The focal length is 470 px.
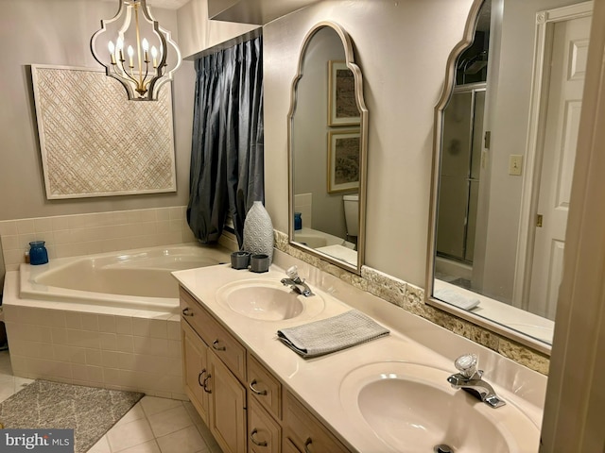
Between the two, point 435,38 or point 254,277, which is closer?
point 435,38

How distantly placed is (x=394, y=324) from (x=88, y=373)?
2065 millimetres

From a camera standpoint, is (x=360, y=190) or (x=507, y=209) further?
(x=360, y=190)

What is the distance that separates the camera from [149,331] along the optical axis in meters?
2.66

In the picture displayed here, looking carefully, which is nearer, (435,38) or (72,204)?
(435,38)

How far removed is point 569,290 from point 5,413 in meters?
2.95

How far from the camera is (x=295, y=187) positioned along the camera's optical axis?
2.34 meters

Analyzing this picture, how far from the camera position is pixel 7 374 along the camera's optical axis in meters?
2.96

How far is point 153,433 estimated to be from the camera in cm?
244

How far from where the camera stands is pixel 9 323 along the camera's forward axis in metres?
2.86

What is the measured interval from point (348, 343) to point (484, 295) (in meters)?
0.46

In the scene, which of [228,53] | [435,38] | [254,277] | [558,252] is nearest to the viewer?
[558,252]

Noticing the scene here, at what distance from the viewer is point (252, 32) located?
251 cm

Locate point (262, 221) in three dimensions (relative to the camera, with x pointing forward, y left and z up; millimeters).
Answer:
(2473, 212, 27)

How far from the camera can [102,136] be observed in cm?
341

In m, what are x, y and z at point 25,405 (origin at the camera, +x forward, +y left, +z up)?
(2.64, 1.56, -1.01)

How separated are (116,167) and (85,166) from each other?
212mm

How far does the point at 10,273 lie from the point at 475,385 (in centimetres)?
316

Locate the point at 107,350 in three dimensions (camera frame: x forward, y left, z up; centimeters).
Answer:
(278, 116, -74)

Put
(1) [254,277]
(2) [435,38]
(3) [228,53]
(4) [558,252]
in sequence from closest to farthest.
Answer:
(4) [558,252]
(2) [435,38]
(1) [254,277]
(3) [228,53]

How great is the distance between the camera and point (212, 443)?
238 cm

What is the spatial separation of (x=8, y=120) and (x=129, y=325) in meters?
1.66

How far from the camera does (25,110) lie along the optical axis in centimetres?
316
